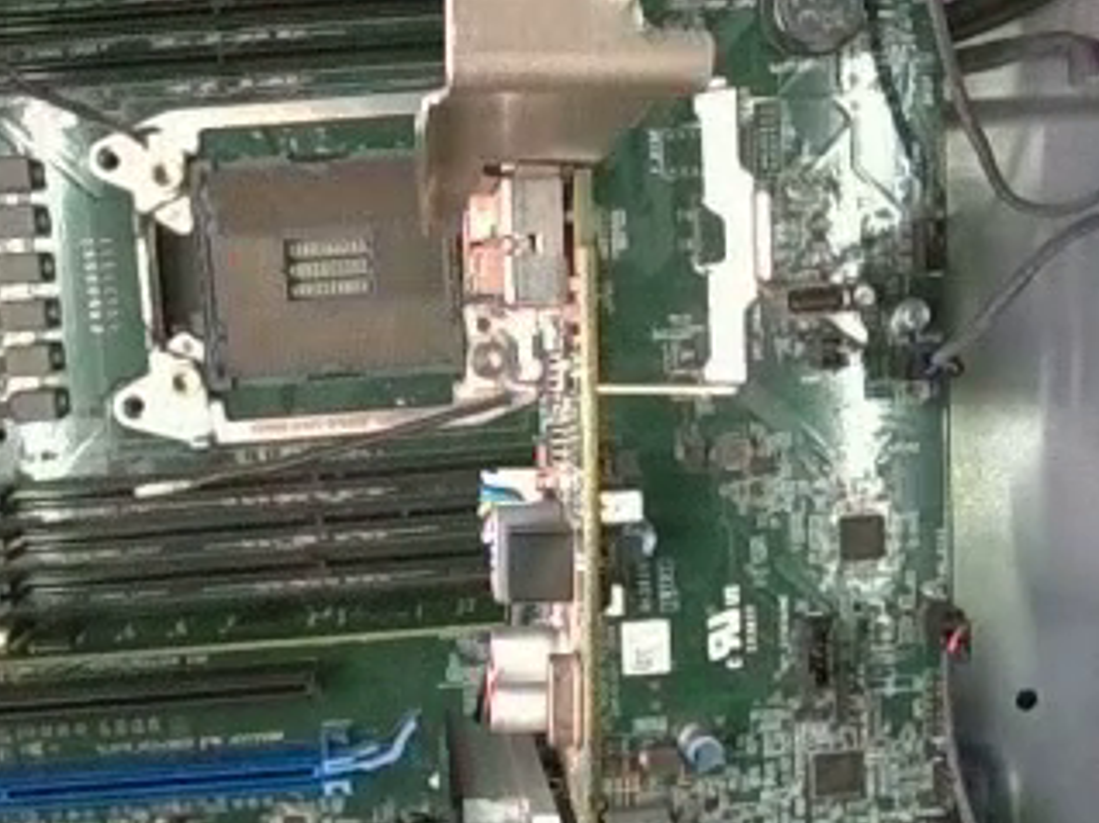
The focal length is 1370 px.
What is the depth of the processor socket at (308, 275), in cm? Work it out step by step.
Real size ≈ 7.7 cm
Edges: (295, 100), (322, 441)
Size in pixels = √((322 − 295)² + (441 − 100)²) = 342 px
Depth = focal length × real size / size in pixels = 1370 × 7.7 / 342 = 30.8 cm
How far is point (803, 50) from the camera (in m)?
0.306
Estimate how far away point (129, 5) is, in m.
0.300
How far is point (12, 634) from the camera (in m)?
0.307
